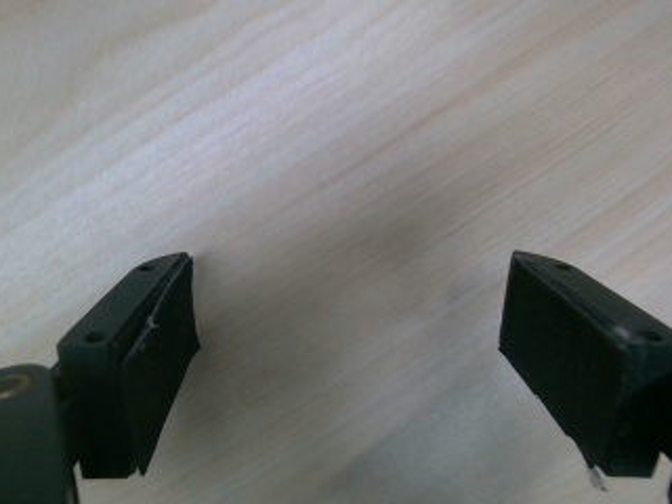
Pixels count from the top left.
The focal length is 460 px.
Question: Order point [580, 330] and point [484, 108] by distance to the camera: which is closest?
Answer: point [580, 330]

Question: From where this photo was taken, how far away is point [328, 467]? (Unit: metres)
Answer: 0.117

Question: I want to know how far point [561, 383] is from point [328, 467]. (Unit: metres)
Answer: 0.063

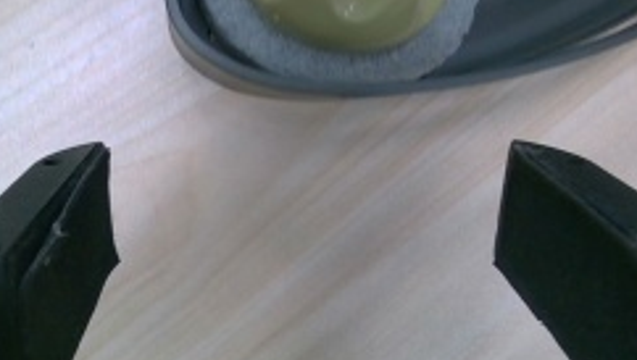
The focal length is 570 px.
Question: From where this photo was taken, how far away is point [417, 187]? (Unit: metres)
Answer: 0.189

Question: I want to know how far point [177, 256] is from point [322, 285]. (Unit: metres)
Answer: 0.046

